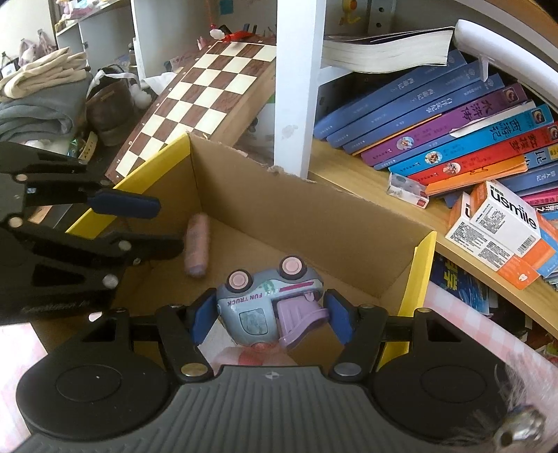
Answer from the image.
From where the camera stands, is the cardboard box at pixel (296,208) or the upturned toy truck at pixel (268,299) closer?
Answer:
upturned toy truck
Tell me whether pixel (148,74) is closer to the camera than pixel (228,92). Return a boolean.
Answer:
false
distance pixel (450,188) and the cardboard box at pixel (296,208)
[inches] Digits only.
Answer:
7.6
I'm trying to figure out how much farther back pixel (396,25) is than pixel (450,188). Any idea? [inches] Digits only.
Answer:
2.1
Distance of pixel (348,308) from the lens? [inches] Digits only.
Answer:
4.0
